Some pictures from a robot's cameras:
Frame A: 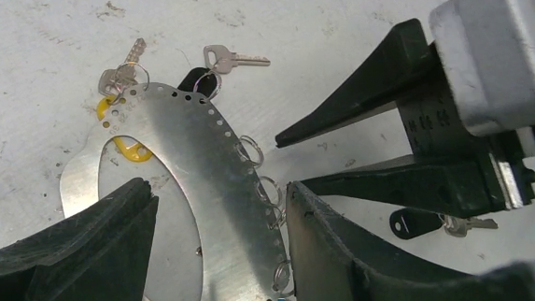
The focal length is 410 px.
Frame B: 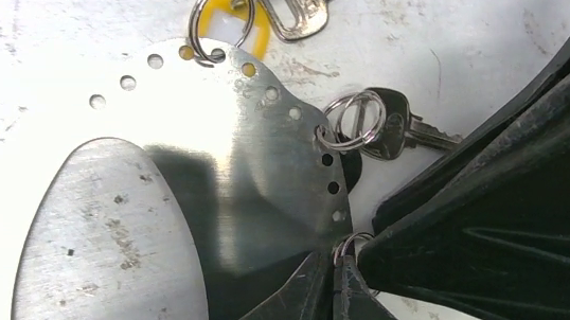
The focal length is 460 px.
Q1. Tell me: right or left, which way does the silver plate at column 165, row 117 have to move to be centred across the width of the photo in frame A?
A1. Right.

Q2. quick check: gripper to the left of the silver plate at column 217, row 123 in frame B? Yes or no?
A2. No.

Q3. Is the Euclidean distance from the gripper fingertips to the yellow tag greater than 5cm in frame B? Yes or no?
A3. Yes.

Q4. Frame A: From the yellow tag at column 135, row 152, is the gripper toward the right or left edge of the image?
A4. Right.

